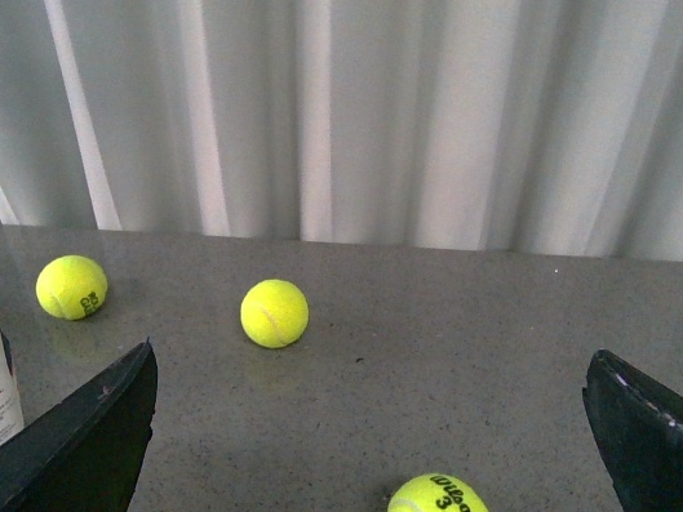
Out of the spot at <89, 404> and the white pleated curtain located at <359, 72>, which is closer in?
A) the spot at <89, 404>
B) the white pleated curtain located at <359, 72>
A)
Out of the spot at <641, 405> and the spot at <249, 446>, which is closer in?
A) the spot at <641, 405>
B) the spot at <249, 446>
A)
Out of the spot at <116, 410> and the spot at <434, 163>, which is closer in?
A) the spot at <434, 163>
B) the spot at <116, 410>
B)
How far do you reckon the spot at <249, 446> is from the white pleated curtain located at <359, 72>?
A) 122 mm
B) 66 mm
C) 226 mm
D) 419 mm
D)
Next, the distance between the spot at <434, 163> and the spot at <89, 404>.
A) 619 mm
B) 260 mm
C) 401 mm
A)
